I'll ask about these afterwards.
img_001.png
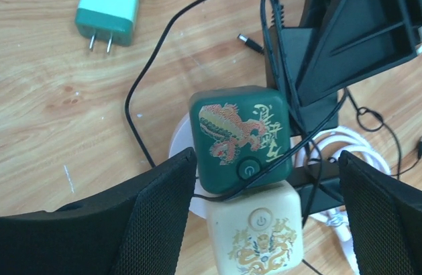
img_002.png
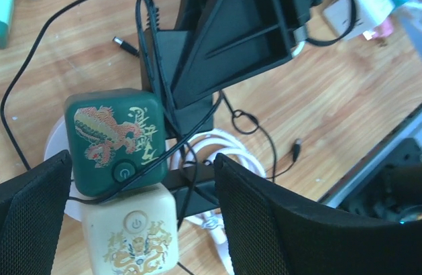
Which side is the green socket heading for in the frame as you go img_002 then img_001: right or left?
right
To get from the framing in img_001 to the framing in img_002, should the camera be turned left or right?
right
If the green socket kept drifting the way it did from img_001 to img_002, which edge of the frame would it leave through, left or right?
left
